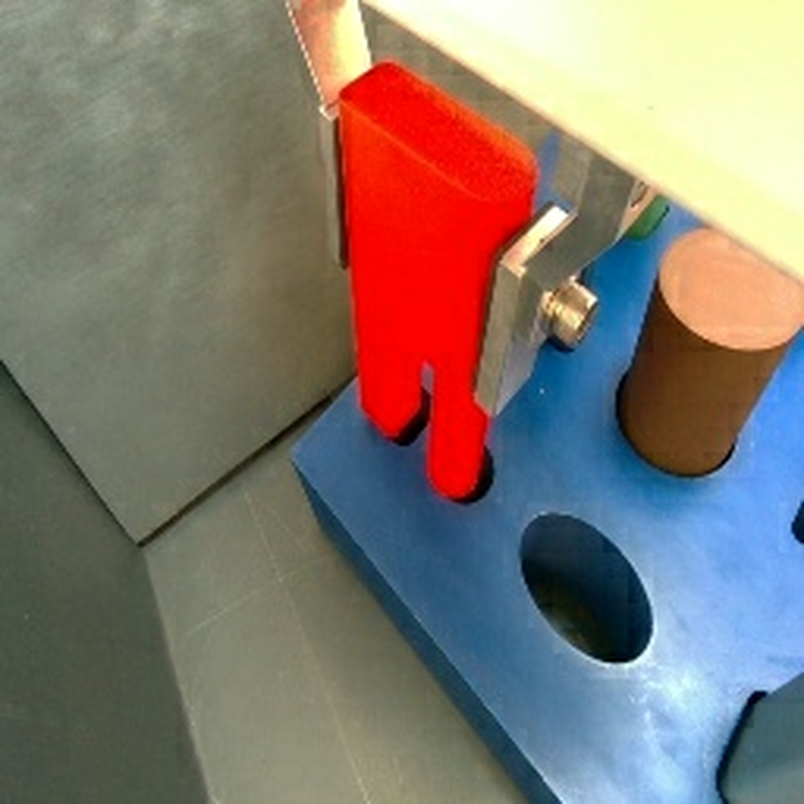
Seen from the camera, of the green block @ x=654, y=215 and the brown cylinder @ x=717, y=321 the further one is the green block.
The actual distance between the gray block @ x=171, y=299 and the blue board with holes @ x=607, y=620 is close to 0.225 meters.
